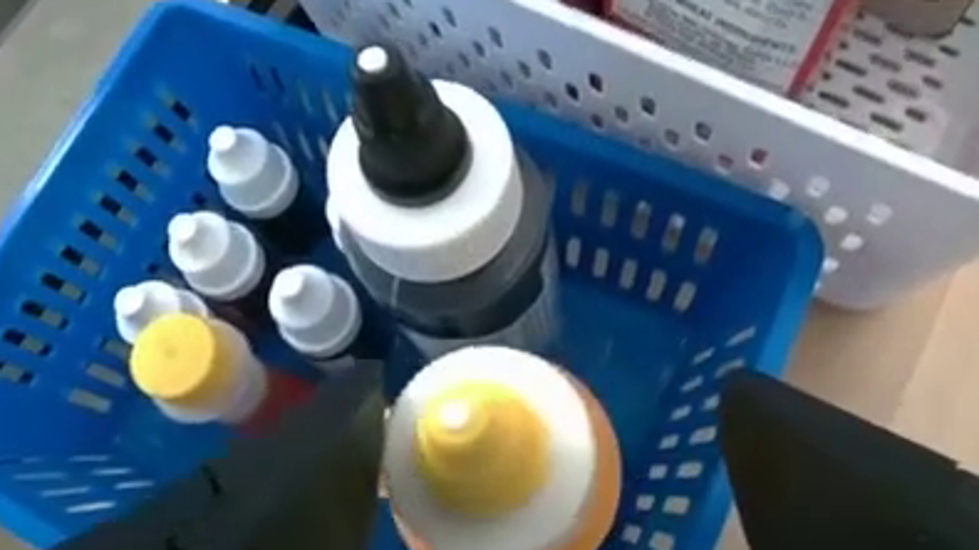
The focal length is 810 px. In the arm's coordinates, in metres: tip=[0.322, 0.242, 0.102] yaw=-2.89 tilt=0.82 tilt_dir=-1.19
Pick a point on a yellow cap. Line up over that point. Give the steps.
Yellow cap: pixel (482, 434)
Spot straight below the gripper: (554, 398)
Offset right in the picture ≈ -0.008 m
Offset up in the picture ≈ -0.007 m
Picture right, in the arm's axes = (cos(yaw), sin(yaw)) = (cos(-2.89), sin(-2.89)) = (-0.969, -0.249)
Picture up, in the arm's axes = (-sin(yaw), cos(yaw)) = (0.249, -0.969)
Move = offset right × picture right + offset up × picture up = -0.008 × (-0.969, -0.249) + (-0.007) × (0.249, -0.969) = (0.006, 0.009) m
New position = tip + move = (0.322, 0.242) + (0.006, 0.009) = (0.328, 0.251) m
Length of the move = √(0.006² + 0.009²) = 0.011 m
Already lined up (within 0.02 m)? 0.011 < 0.02, so yes
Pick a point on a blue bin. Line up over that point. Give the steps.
Blue bin: pixel (18, 422)
Spot straight below the gripper: (554, 398)
Offset right in the picture ≈ -0.121 m
Offset up in the picture ≈ 0.015 m (as if seen from straight overhead; perspective puts the point's pixel below the landing spot)
Picture right, in the arm's axes = (cos(yaw), sin(yaw)) = (cos(-2.89), sin(-2.89)) = (-0.969, -0.249)
Picture up, in the arm's axes = (-sin(yaw), cos(yaw)) = (0.249, -0.969)
Move = offset right × picture right + offset up × picture up = -0.121 × (-0.969, -0.249) + 0.015 × (0.249, -0.969) = (0.121, 0.016) m
New position = tip + move = (0.322, 0.242) + (0.121, 0.016) = (0.443, 0.258) m
Length of the move = √(0.121² + 0.016²) = 0.122 m
Already lined up (within 0.02 m)? 0.122 ≥ 0.02, so no
